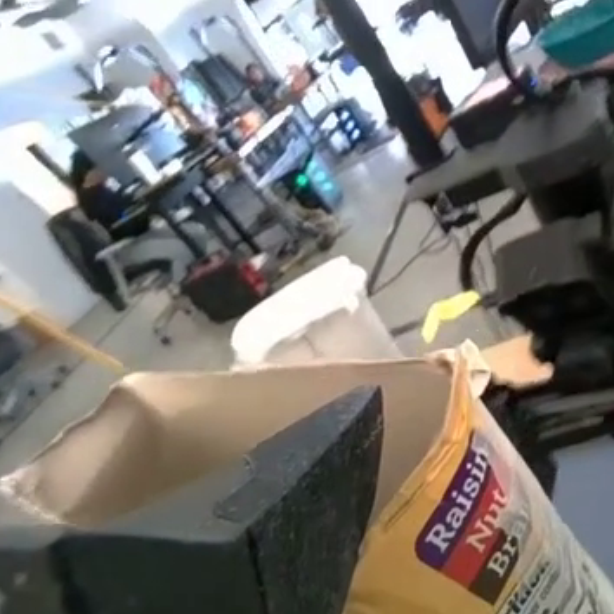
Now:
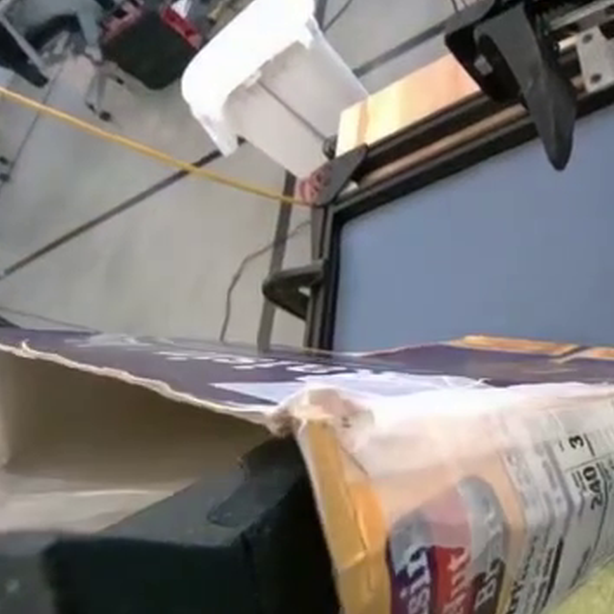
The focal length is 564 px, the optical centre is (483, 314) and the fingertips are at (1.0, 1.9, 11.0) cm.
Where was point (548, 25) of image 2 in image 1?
[531, 410]
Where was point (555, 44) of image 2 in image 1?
[537, 425]
